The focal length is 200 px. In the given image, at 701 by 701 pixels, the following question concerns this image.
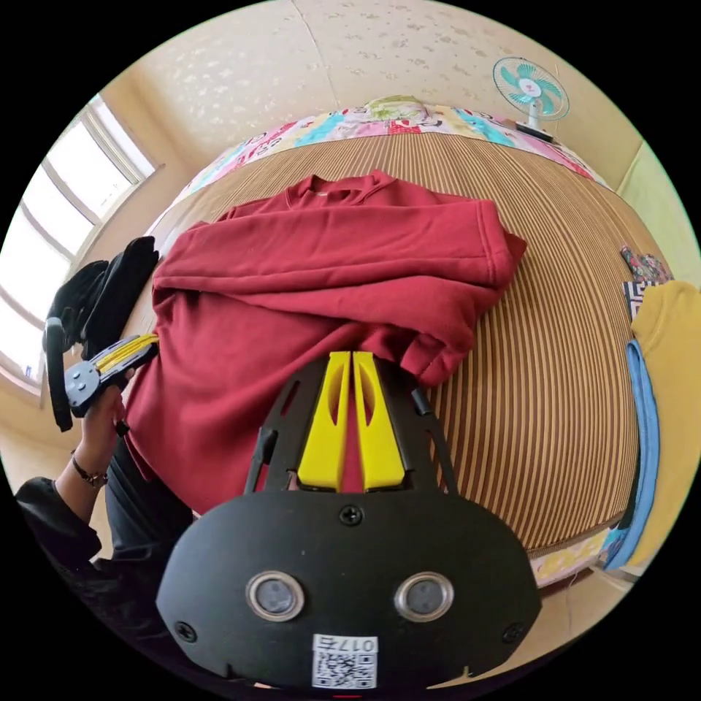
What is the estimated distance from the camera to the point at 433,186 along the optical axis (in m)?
0.279

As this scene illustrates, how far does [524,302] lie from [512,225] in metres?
0.156

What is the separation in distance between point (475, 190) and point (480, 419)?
1.291 feet

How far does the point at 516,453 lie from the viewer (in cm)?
14.0

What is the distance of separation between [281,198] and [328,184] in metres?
0.094

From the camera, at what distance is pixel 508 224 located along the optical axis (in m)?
0.221

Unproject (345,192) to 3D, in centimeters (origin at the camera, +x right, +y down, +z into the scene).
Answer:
(-1.1, -27.6, 27.7)

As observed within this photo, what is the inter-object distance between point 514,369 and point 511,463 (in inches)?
3.51

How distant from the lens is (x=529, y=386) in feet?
0.508

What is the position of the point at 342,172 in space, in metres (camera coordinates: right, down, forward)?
(-0.022, -0.421, 0.353)

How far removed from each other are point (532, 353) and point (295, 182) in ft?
1.889

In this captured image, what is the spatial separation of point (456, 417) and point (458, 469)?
4.6 cm

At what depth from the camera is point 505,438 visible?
14.7 centimetres

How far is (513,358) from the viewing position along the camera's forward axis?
166 millimetres

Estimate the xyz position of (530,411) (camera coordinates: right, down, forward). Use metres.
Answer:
(0.172, 0.051, 0.148)

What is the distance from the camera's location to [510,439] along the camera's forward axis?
0.146 meters

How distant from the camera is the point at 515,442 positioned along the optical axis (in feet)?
0.472

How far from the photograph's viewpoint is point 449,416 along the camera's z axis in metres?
0.165
